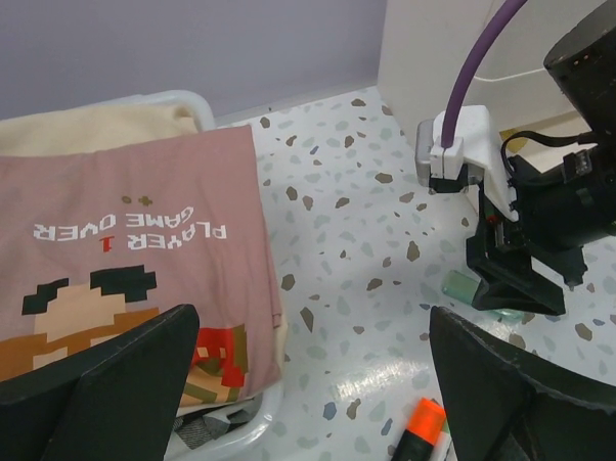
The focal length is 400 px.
**How far left or right of the fingertips is the orange marker (m)?**
Right by 0.083 metres

**How far in front of the tool tip does the orange marker sit along the tool axis, ignoring sideways offset (m)?**
~0.024 metres

